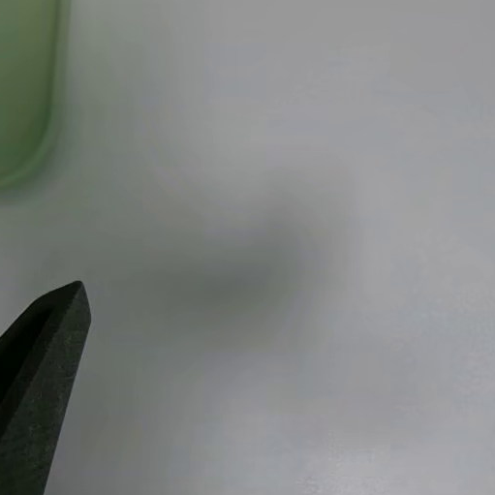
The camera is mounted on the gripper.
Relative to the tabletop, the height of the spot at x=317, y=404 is 0.0 centimeters.
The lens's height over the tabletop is 26.1 centimeters.
